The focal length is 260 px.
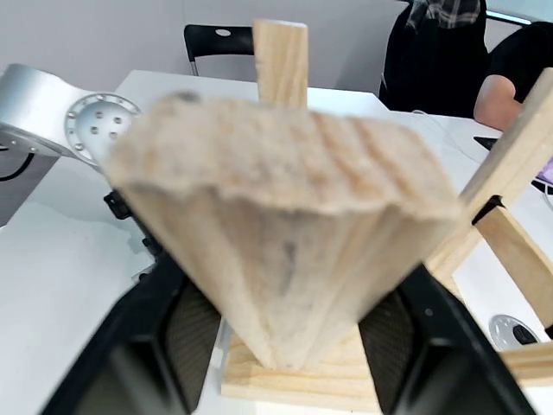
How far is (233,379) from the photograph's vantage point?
190 millimetres

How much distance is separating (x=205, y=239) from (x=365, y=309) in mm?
45

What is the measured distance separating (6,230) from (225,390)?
0.302 m

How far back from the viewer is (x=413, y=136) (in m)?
0.061

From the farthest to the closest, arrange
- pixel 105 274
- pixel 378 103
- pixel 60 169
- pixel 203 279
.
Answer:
1. pixel 378 103
2. pixel 60 169
3. pixel 105 274
4. pixel 203 279

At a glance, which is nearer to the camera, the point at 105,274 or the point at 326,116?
the point at 326,116

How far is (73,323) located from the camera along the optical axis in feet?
0.736

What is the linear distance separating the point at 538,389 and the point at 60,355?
39.3 centimetres

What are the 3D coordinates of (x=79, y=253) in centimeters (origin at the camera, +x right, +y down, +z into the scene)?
(-20.9, 3.5, 27.4)

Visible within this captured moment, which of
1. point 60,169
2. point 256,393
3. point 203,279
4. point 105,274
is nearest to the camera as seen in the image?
point 203,279

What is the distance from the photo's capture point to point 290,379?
19.0 centimetres

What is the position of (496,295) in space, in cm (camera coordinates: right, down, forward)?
(22.9, 8.0, 27.8)

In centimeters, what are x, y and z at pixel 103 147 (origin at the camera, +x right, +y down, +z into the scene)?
(-13.8, -5.7, 20.4)

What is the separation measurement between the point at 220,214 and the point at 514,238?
0.211 meters

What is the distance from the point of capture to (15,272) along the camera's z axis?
0.253 meters

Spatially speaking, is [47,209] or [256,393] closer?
[256,393]

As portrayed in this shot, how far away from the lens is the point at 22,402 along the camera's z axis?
0.182 metres

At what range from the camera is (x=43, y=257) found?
0.268 m

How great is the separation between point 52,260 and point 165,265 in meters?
0.290

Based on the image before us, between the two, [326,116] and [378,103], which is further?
[378,103]

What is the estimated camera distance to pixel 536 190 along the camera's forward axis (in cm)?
43.4

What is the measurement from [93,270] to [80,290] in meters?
0.022

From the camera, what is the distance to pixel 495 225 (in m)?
0.188
